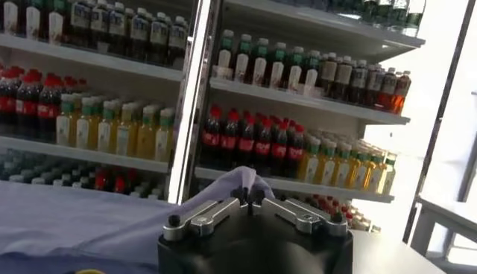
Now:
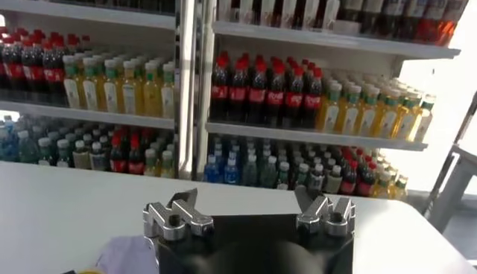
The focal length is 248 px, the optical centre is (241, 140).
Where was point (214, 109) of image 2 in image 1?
[205, 155]
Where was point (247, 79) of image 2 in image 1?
[237, 129]
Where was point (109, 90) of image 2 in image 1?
[103, 130]
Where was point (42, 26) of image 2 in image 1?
[38, 67]
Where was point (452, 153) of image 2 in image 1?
[415, 205]
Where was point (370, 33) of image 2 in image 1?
[341, 100]
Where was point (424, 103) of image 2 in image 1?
[387, 159]
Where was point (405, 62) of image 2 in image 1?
[367, 126]
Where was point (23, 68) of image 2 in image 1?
[16, 102]
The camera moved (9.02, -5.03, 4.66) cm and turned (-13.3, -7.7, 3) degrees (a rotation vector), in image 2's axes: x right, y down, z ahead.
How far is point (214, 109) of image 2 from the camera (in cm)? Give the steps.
Same point in image 1: (205, 155)
Lens distortion: small
Corrected for the turn = (205, 155) rotated by (13.3, 7.7, -3) degrees = (238, 98)
Disparity in x = 238 - 214 = 24 px
Pixels from centre = 238 - 241 = -3 px
Depth = (focal length * move right - pixels from centre * move ahead) / disparity = (248 * 9.02 - (-3) * 4.66) / 24 = (2236.96 - (-13.98)) / 24 = 2250.94 / 24 = 93.8 cm
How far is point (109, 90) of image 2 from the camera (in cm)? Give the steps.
Same point in image 1: (103, 130)
Lens distortion: small
Corrected for the turn = (103, 130) rotated by (13.3, 7.7, -3) degrees = (138, 80)
Disparity in x = 138 - 109 = 29 px
Pixels from centre = 138 - 241 = -103 px
Depth = (focal length * move right - pixels from centre * move ahead) / disparity = (248 * 9.02 - (-103) * 4.66) / 29 = (2236.96 - (-479.98)) / 29 = 2716.94 / 29 = 93.7 cm
